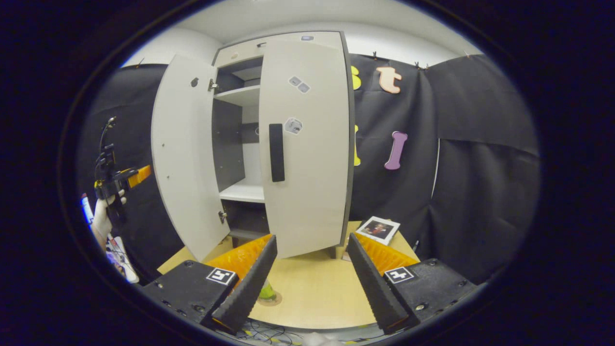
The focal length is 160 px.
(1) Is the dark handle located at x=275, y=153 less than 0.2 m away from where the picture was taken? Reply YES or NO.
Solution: NO.
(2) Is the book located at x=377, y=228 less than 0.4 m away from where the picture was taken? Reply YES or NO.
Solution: NO.
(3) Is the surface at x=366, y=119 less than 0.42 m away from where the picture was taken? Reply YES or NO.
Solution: NO.
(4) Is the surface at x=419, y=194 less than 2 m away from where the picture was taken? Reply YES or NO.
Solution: YES.
